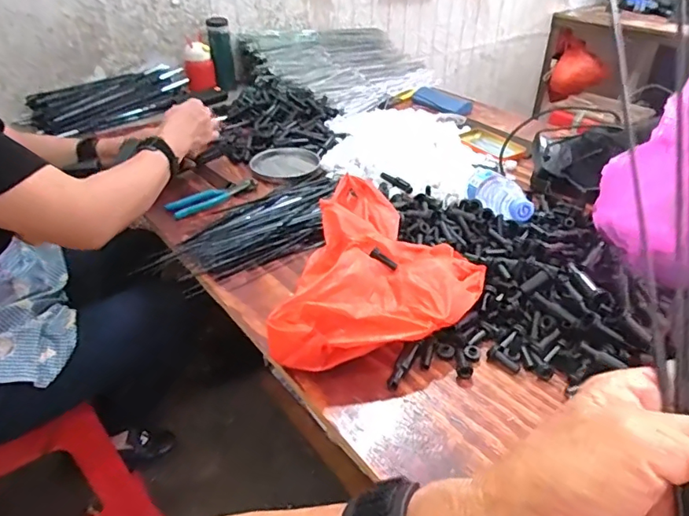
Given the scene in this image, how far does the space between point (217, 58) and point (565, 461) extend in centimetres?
141.1

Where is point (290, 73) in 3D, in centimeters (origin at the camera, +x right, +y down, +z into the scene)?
(-13.8, -47.3, 130.1)

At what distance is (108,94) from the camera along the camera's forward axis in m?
1.26

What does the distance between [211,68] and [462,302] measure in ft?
3.45

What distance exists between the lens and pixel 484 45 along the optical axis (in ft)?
6.47

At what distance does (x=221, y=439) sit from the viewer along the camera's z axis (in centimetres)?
130.9

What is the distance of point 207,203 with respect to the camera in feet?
2.90

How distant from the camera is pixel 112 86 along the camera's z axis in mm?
1281

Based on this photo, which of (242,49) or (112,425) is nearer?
(112,425)

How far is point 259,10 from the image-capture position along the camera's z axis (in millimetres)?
1432

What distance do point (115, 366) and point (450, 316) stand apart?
2.158ft

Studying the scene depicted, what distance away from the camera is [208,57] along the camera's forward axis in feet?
4.36

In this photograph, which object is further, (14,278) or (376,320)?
(14,278)

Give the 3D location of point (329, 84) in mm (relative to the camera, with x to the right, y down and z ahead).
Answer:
(-36, -428, 1250)

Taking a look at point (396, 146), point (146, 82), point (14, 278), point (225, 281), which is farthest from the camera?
point (146, 82)

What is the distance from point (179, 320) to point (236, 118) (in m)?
0.48

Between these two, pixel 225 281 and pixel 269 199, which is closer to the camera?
pixel 225 281

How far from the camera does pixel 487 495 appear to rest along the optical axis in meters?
0.21

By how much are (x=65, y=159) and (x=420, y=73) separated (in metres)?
0.93

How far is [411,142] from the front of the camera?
3.286 ft

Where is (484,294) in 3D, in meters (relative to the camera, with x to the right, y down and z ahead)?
(0.171, 0.045, 0.619)

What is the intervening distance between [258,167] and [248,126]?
19.8cm

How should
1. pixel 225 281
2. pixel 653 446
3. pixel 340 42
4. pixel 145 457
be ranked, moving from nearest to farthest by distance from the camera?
pixel 653 446
pixel 225 281
pixel 145 457
pixel 340 42
